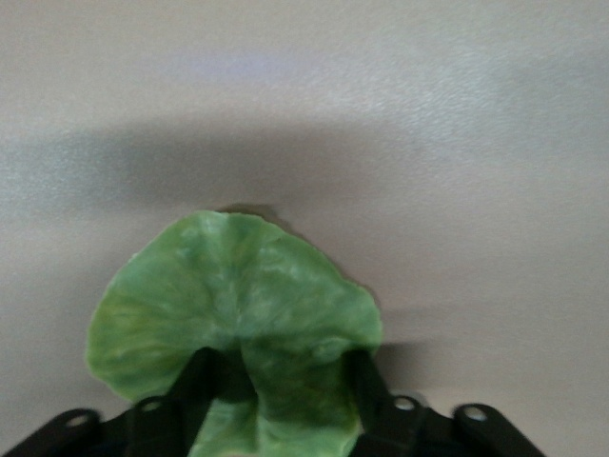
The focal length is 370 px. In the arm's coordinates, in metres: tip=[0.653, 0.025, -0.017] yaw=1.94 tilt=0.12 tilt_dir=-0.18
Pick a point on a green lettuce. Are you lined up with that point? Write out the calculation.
Green lettuce: at (239, 296)
Spot straight below the gripper: (282, 364)
Error right in the image: about -0.011 m
Error up in the image: about 0.043 m
Image right, in the arm's axes = (cos(yaw), sin(yaw)) = (cos(1.94), sin(1.94)) = (-0.361, 0.933)
Image up, in the arm's axes = (-sin(yaw), cos(yaw)) = (-0.933, -0.361)
Move = error right * image right + error up * image up = -0.011 * (-0.361, 0.933) + 0.043 * (-0.933, -0.361) = (-0.036, -0.026) m
Goal = tip + move = (0.653, 0.025) + (-0.036, -0.026) = (0.617, -0.001) m
Distance to move = sqrt((-0.036)^2 + (-0.026)^2) = 0.044 m
Lined up (within 0.02 m)? 0.044 >= 0.02, so no
